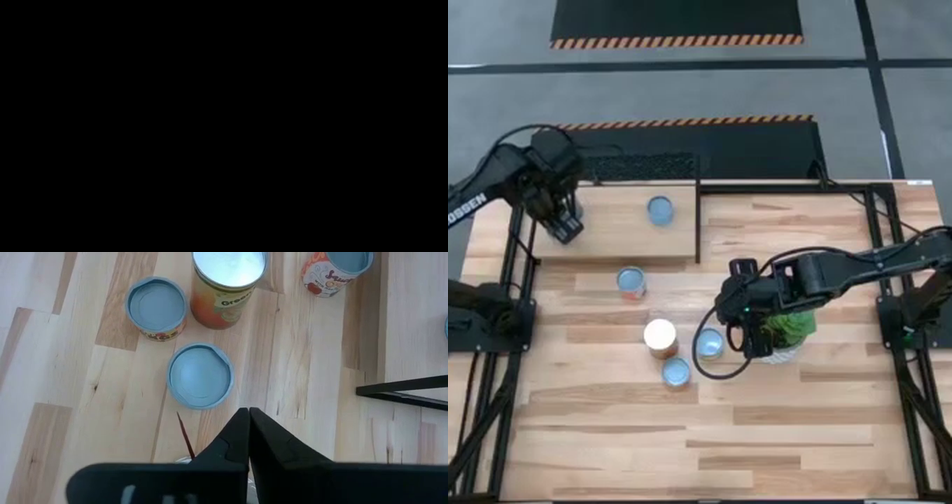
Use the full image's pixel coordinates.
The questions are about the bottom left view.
The real width of the pale-blue lid near [199, 376] is roughly 6 centimetres.
As for the orange-labelled can near [334, 269] and the pale-blue lid near [199, 376], the farther away is the orange-labelled can.
The distance from the camera to the taller orange can near [229, 283] is 19 centimetres.
